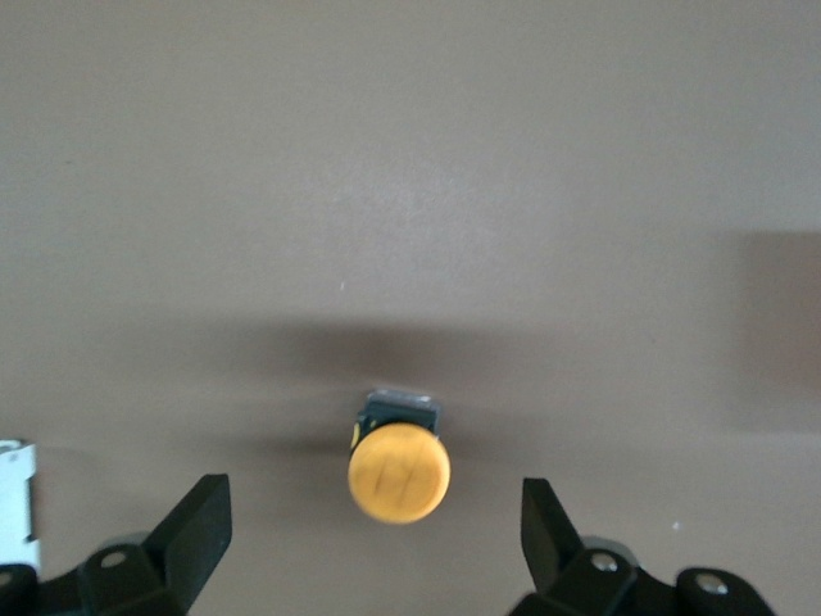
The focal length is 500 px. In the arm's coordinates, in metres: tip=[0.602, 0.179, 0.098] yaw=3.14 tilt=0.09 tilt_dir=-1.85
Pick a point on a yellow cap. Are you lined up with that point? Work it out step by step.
Yellow cap: at (400, 465)
Spot straight below the gripper: (383, 464)
Error right in the image ≈ 0.007 m
Error up in the image ≈ 0.000 m
Image right, in the arm's axes = (cos(yaw), sin(yaw)) = (cos(3.14), sin(3.14)) = (-1.000, 0.002)
Image up, in the arm's axes = (-sin(yaw), cos(yaw)) = (-0.002, -1.000)
Move = error right * image right + error up * image up = 0.007 * (-1.000, 0.002) + 0.000 * (-0.002, -1.000) = (-0.007, 0.000) m
Target = tip + move = (0.602, 0.179) + (-0.007, 0.000) = (0.595, 0.179) m
Distance to move = sqrt((-0.007)^2 + 0.000^2) = 0.007 m
Lined up (within 0.02 m)? 0.007 < 0.02, so yes
